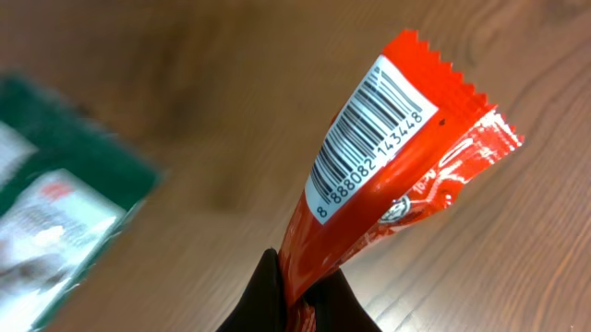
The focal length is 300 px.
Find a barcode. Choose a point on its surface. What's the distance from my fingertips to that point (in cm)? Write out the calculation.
Where the fingertips would meet: at (292, 274), depth ≈ 9.5 cm
Barcode: at (386, 111), depth ≈ 6.6 cm
Forward = object depth − fingertip depth = 6.6 − 9.5 = -2.9 cm
Right of the fingertips ≈ 2.1 cm
Down from the fingertips ≈ -4.7 cm
Distance = √(forward² + right² + down²) = √((-2.9)² + 2.1² + (-4.7)²) = 5.9 cm
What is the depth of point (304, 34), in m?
0.25
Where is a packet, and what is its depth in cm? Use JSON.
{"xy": [77, 183], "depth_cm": 21.1}
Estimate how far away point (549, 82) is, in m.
0.27
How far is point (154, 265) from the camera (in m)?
0.22
